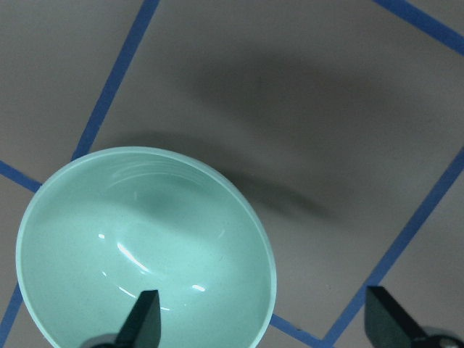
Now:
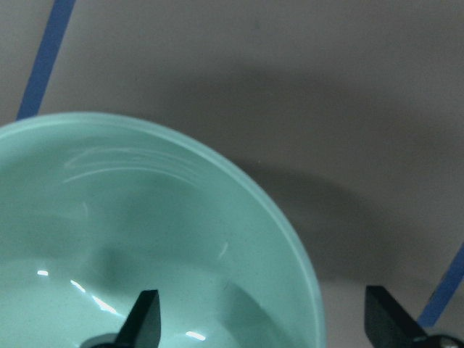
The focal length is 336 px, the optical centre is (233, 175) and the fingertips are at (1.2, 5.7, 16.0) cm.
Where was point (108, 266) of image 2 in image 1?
[141, 236]
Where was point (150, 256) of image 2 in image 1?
[170, 232]
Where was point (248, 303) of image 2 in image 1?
[235, 271]
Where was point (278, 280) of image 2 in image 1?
[252, 260]
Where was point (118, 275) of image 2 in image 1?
[147, 243]
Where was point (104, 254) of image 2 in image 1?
[139, 228]
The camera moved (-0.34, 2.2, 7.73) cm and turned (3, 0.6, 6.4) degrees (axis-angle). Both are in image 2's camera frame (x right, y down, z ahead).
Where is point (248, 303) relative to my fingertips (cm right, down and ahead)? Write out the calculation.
In image 1: (235, 271)
Lens distortion: small, but the shift is too small to rely on once the turn is undone
Depth ≈ 16.8 cm
Right of the camera = (x − centre x) × depth ÷ focal length = (248 − 233) × 16.8 ÷ 336 = 0.8 cm
Down from the camera = (y − centre y) × depth ÷ focal length = (303 − 175) × 16.8 ÷ 336 = 6.4 cm
Offset = (right, down, depth) − fingertips = (0.8, 6.4, 16.8) − (1.2, 5.7, 16.0) = (-0.4, 0.7, 0.8) cm
Between the fingers? maybe
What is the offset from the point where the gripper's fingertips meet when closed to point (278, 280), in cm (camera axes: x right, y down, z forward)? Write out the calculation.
In image 1: (252, 260)
Lens distortion: small
With the camera's turn undone = (252, 260) rotated by (-3, -0.6, -6.4) degrees = (259, 276)
Disparity in x = 259 − 278 = -19 px
Pixels from centre = 259 − 233 = 26 px
Depth = (focal length × move right − pixels from centre × move ahead) ÷ disparity = (336 × (-0.34) − 26 × 7.73) ÷ (-19) = (-114.24 − 200.98) ÷ (-19) = -315.22 ÷ (-19) = 16.6 cm
Right of the camera = (x − centre x) × depth ÷ focal length = (278 − 233) × 16.6 ÷ 336 = 2.2 cm
Down from the camera = (y − centre y) × depth ÷ focal length = (280 − 175) × 16.6 ÷ 336 = 5.2 cm
Offset = (right, down, depth) − fingertips = (2.2, 5.2, 16.6) − (1.2, 5.7, 16.0) = (1.0, -0.5, 0.6) cm
Between the fingers? maybe
